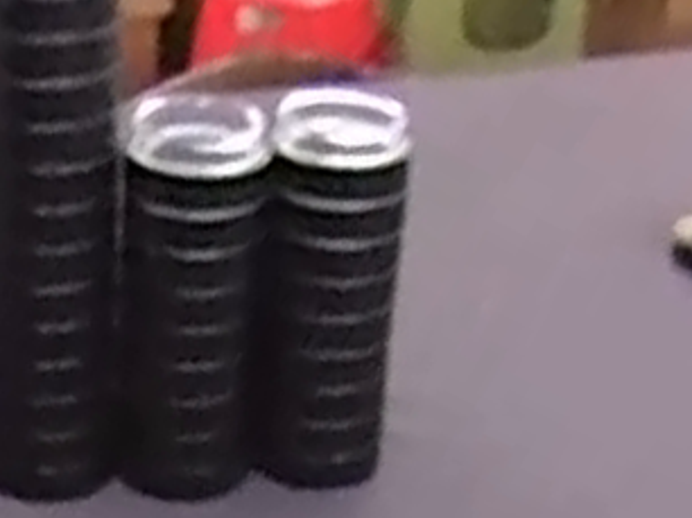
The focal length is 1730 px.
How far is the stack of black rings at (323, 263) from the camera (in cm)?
83.8
